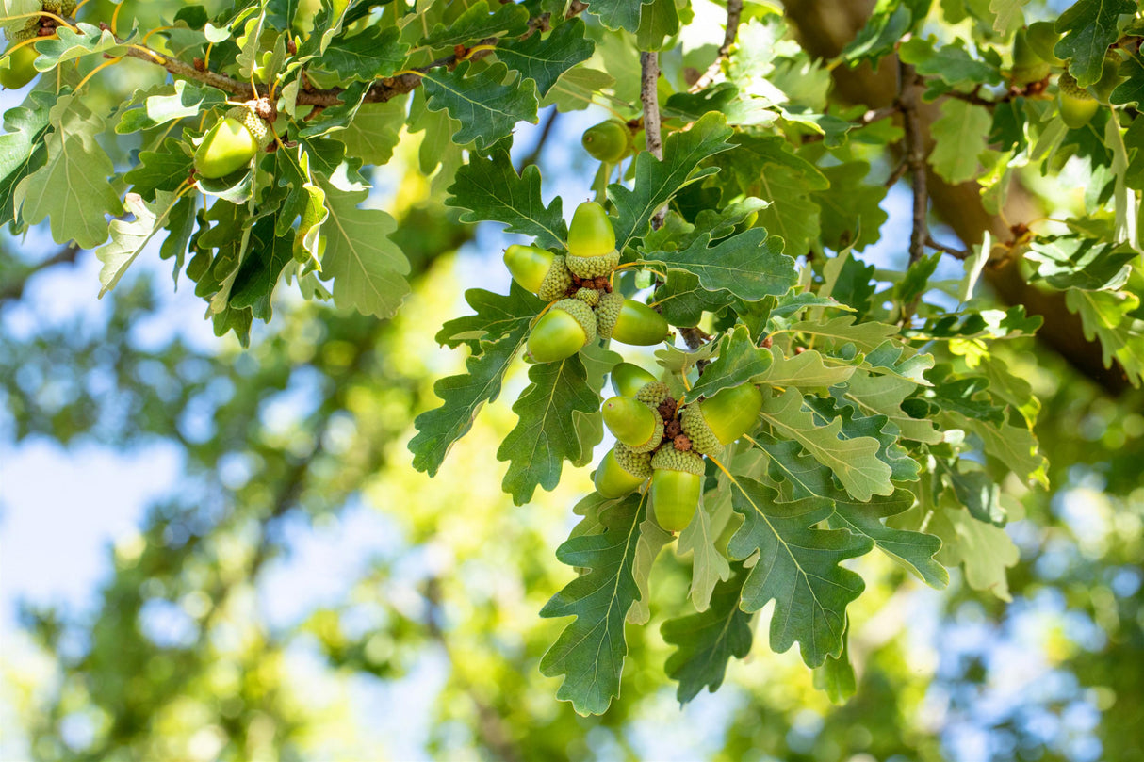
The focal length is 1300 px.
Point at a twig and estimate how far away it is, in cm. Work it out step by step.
Position in the image: (651, 116)
Endpoints: (646, 52), (658, 228)
Apparent size = sqrt((658 - 646)^2 + (228 - 52)^2) = 176 px
Real size: about 6.0 cm
Depth = focal length * real size / apparent size = 1300 * 6.0 / 176 = 44.3 cm
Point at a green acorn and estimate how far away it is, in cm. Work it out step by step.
Position in the image: (677, 486)
Endpoints: (674, 531), (678, 449)
Apparent size = sqrt((678 - 674)^2 + (531 - 449)^2) = 82 px
Real size: about 2.3 cm
Depth = focal length * real size / apparent size = 1300 * 2.3 / 82 = 36.5 cm
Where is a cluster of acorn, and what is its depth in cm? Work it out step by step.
Position in the image: (668, 441)
Endpoints: (597, 491), (749, 383)
Apparent size = sqrt((749 - 597)^2 + (491 - 383)^2) = 186 px
Real size: about 5.4 cm
Depth = focal length * real size / apparent size = 1300 * 5.4 / 186 = 37.7 cm
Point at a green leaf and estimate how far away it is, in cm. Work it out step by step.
Position in the image: (595, 608)
Endpoints: (577, 709), (631, 494)
Apparent size = sqrt((631 - 577)^2 + (709 - 494)^2) = 222 px
Real size: about 6.5 cm
Depth = focal length * real size / apparent size = 1300 * 6.5 / 222 = 38.1 cm
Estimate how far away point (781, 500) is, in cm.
38.3
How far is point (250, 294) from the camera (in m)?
0.404
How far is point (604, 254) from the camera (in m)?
0.384
